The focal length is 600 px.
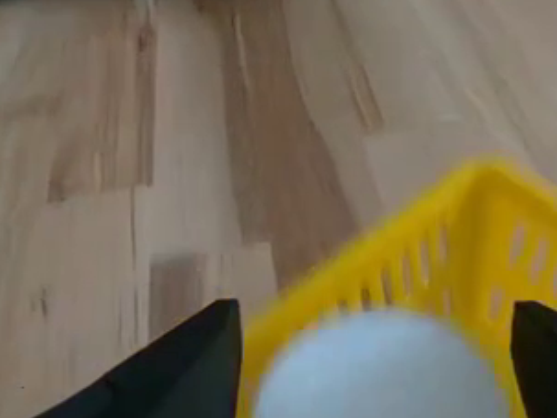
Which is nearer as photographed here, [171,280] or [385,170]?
[171,280]

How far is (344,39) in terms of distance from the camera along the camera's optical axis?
30.1 centimetres

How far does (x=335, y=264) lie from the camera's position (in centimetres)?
13.8

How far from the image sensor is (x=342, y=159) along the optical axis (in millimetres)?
242

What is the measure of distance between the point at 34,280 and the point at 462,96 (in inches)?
7.44

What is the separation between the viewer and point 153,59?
30.7cm

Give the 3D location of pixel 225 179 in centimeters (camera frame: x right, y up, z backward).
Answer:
(-2.1, 1.2, -24.3)

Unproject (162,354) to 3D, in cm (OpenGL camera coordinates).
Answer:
(-1.6, -2.0, -8.3)

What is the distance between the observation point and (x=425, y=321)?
110 mm

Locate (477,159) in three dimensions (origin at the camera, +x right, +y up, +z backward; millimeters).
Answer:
(80, 20, -233)

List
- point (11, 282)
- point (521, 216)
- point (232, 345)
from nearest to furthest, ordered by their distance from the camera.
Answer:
point (232, 345)
point (521, 216)
point (11, 282)

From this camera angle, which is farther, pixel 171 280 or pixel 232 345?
pixel 171 280

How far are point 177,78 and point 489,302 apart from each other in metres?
0.190

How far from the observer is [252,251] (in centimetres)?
21.6

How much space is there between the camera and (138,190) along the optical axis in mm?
245

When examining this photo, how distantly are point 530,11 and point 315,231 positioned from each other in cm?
17.8

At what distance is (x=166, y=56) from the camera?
308 mm

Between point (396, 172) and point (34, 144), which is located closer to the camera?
point (396, 172)

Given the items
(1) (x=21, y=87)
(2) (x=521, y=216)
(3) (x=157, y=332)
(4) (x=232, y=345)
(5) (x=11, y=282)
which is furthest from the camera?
(1) (x=21, y=87)

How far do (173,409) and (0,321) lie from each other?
161 mm

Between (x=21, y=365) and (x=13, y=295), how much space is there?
3.0cm

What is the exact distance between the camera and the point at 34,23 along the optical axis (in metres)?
0.346
